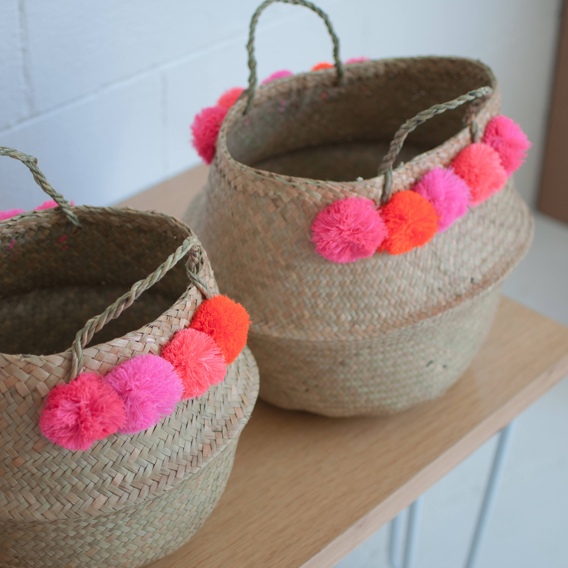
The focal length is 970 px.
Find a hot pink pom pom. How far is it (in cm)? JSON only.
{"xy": [81, 412], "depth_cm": 67.4}
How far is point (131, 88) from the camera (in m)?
1.203
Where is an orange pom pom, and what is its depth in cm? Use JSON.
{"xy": [223, 325], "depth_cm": 74.5}
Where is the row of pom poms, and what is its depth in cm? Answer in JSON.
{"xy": [422, 200], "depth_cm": 82.6}
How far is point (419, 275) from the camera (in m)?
0.859
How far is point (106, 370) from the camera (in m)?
0.701
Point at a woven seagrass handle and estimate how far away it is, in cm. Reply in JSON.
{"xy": [135, 293], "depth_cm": 69.2}
